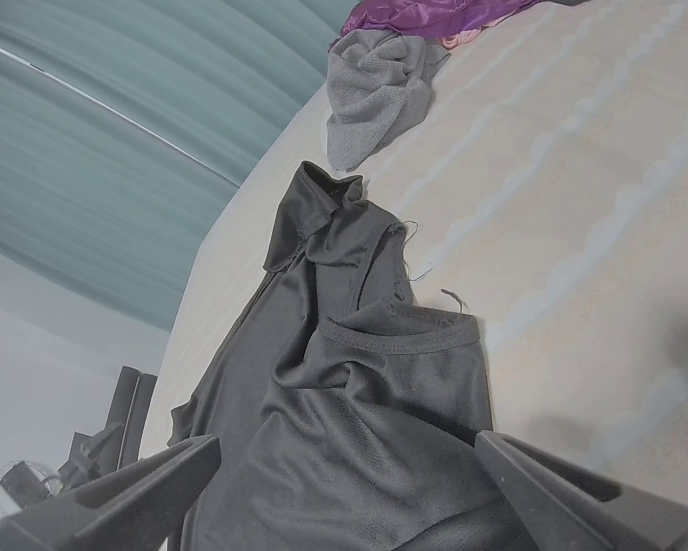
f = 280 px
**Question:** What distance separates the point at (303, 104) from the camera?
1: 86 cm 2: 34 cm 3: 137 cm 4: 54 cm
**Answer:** 3: 137 cm

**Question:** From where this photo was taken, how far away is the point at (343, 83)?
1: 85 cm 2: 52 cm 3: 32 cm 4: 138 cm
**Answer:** 3: 32 cm

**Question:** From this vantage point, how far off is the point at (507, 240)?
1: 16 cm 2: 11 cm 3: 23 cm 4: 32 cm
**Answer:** 1: 16 cm

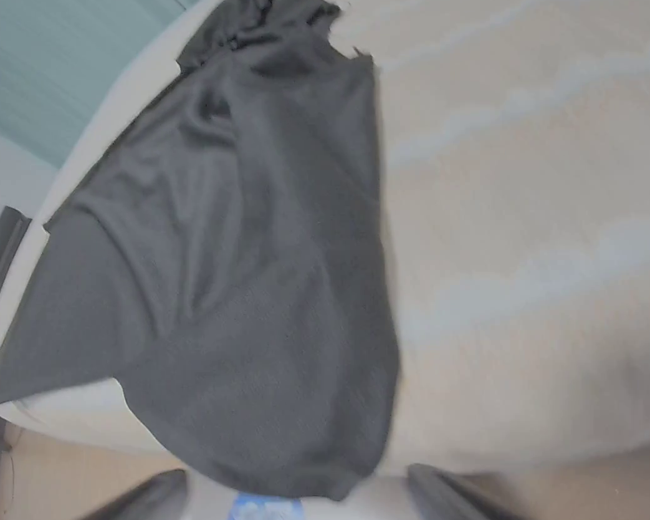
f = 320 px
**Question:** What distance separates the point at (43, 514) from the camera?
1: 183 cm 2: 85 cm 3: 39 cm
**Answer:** 2: 85 cm

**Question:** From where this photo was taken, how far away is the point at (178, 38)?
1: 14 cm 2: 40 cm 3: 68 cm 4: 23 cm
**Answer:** 3: 68 cm

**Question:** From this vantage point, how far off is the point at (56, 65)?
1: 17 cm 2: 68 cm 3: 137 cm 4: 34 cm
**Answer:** 3: 137 cm

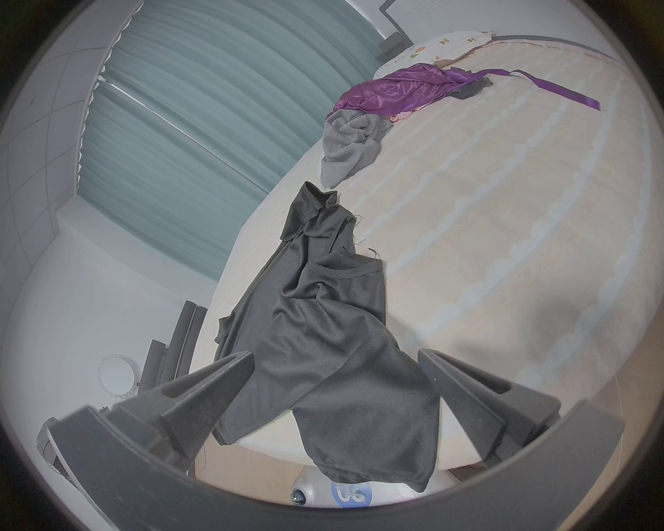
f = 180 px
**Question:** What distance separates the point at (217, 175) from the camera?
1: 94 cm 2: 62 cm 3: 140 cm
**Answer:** 3: 140 cm

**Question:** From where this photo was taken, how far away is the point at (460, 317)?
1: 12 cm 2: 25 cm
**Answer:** 1: 12 cm

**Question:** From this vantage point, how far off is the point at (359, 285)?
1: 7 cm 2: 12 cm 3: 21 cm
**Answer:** 3: 21 cm

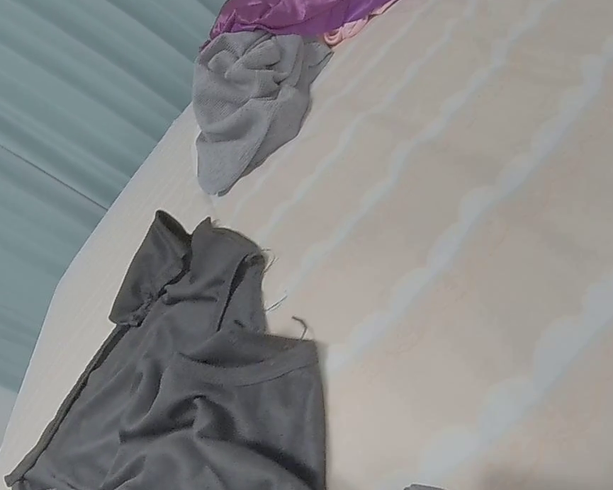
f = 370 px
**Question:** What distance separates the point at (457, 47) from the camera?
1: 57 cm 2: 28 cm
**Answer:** 2: 28 cm

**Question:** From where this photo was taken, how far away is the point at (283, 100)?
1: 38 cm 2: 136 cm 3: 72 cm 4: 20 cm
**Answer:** 1: 38 cm

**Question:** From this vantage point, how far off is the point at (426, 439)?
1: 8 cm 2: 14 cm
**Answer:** 2: 14 cm

